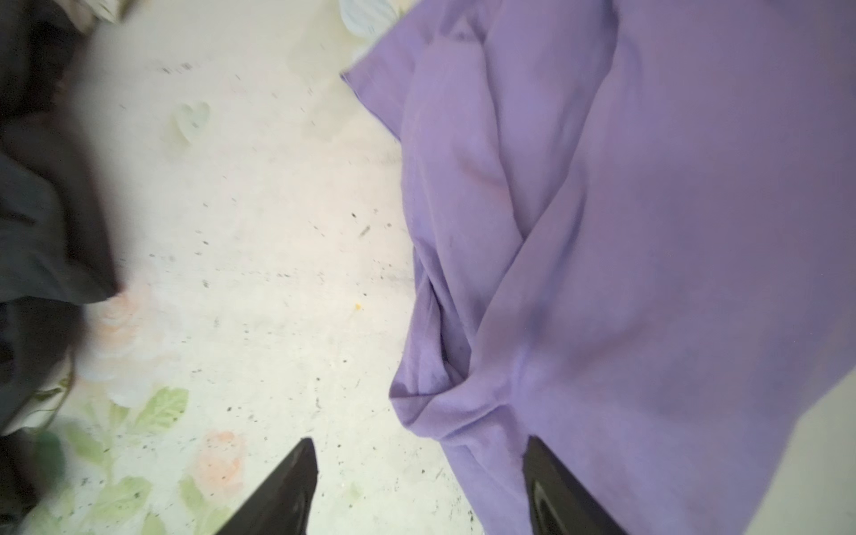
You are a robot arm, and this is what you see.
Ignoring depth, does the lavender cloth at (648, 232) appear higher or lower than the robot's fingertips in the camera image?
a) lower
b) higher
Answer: b) higher
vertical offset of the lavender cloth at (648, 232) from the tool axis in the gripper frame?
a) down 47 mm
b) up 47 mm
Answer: b) up 47 mm
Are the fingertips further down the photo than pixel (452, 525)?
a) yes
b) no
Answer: b) no
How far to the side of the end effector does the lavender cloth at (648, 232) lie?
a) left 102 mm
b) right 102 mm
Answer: b) right 102 mm
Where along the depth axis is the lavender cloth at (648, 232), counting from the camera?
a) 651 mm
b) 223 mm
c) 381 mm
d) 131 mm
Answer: d) 131 mm
